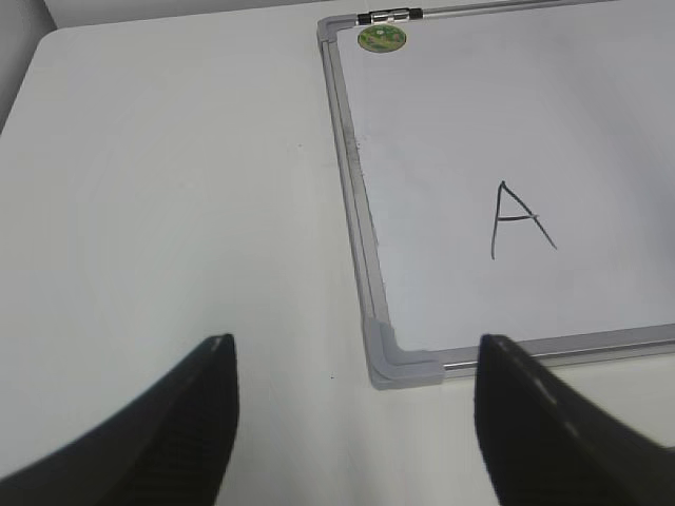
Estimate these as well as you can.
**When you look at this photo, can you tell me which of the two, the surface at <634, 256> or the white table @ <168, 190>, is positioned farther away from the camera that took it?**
The white table @ <168, 190>.

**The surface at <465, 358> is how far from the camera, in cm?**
34.8 cm.

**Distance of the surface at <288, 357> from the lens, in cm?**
36.2 cm.

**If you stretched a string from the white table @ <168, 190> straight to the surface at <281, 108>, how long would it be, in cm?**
14.7 cm.

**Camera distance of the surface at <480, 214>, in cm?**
42.7 cm.

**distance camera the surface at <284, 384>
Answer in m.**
0.350 m.

